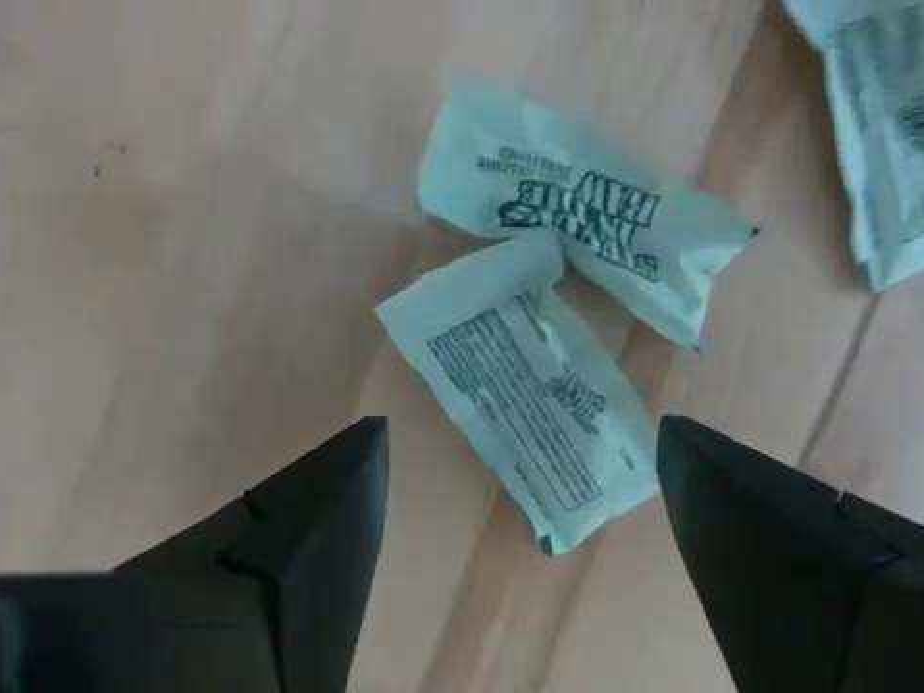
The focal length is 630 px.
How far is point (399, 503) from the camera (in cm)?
12.0
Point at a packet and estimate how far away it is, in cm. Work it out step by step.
Pixel: (511, 359)
Edges: (457, 261), (615, 514)
Size in pixels = sqrt((615 - 457)^2 + (514 - 261)^2) = 298 px
Actual size: about 5.6 cm
Depth = focal length * actual size / size in pixels = 630 * 5.6 / 298 = 11.8 cm
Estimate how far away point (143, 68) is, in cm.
10.9
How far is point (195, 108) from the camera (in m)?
0.111
